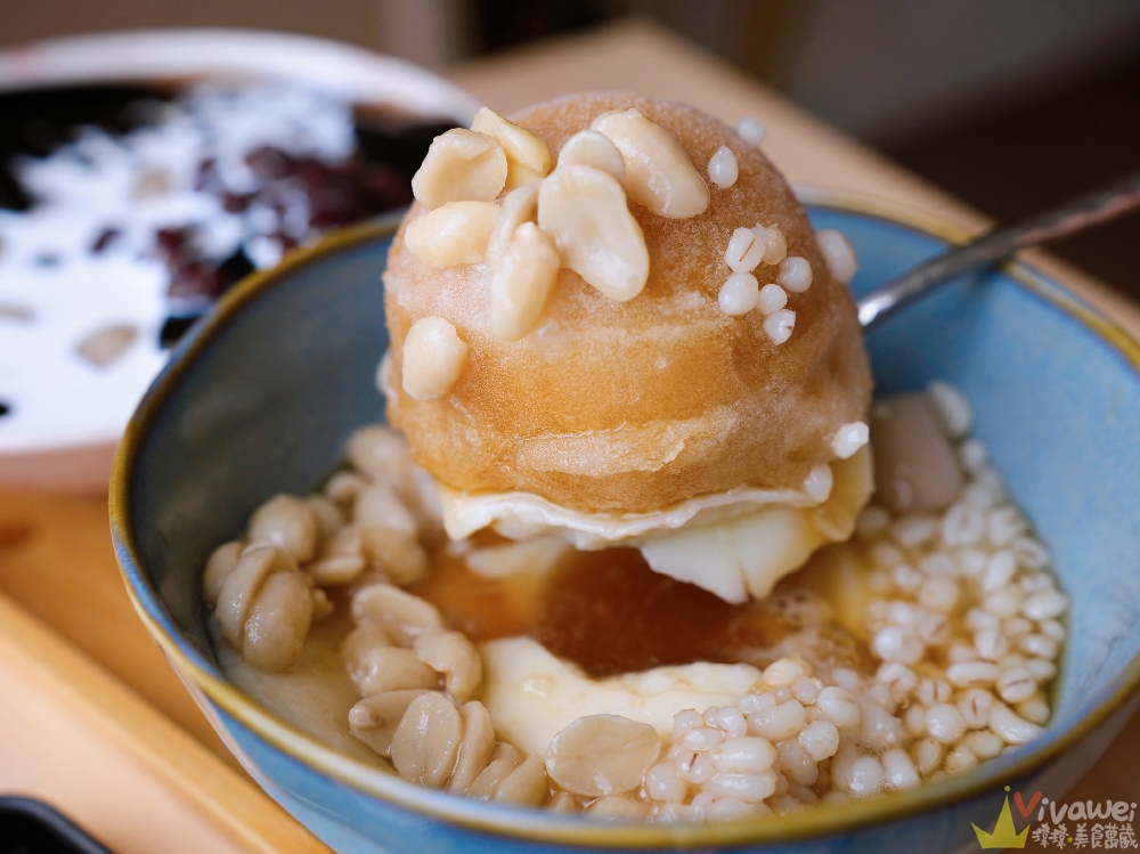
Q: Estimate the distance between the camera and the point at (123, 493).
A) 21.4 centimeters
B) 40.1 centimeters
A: A)
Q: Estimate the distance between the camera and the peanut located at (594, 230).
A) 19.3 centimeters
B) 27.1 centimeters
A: A)
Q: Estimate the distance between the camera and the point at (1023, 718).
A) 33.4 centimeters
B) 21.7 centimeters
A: B)
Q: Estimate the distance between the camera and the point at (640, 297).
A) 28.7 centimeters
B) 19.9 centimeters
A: B)
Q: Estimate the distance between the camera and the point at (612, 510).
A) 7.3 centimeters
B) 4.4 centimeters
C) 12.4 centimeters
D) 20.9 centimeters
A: D)
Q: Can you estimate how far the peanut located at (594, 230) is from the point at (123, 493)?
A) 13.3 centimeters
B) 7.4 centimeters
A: B)
